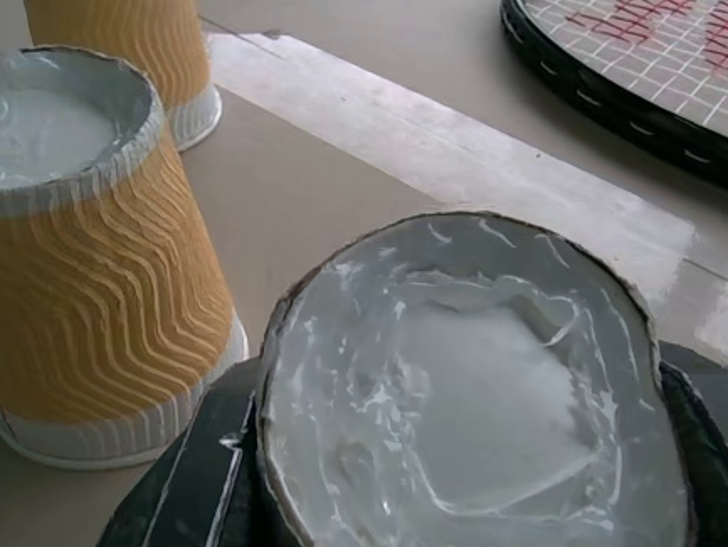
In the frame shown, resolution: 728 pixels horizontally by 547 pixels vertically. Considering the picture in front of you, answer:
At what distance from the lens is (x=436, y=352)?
0.078 metres

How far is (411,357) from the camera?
7.8 cm

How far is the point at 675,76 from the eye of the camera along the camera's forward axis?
28.9 centimetres

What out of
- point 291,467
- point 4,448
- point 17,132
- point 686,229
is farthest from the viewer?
point 686,229

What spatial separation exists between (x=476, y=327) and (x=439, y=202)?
16.5 centimetres

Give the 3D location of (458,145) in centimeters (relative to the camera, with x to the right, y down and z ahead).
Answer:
(3.8, -5.1, 26.5)

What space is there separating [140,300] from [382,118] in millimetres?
160

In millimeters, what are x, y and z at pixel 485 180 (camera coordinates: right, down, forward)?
(46, -35, 250)

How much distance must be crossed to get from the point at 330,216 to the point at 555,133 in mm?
105

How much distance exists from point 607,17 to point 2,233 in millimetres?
298

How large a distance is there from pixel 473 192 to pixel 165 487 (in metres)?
0.196

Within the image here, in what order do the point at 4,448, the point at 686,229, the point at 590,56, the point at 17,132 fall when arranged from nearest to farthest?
the point at 17,132 < the point at 4,448 < the point at 686,229 < the point at 590,56

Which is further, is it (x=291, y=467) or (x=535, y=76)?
(x=535, y=76)

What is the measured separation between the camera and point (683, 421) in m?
0.072

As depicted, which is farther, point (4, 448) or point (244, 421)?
point (4, 448)

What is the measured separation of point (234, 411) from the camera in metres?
0.078

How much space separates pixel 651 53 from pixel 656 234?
0.116 meters

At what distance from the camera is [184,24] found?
23.4cm

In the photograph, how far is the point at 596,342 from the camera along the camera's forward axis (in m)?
0.077

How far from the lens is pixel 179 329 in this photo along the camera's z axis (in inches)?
6.04

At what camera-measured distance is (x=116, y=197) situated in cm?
13.0

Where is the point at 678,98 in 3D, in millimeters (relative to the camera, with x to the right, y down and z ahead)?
(133, -74, 277)

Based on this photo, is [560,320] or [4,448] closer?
[560,320]
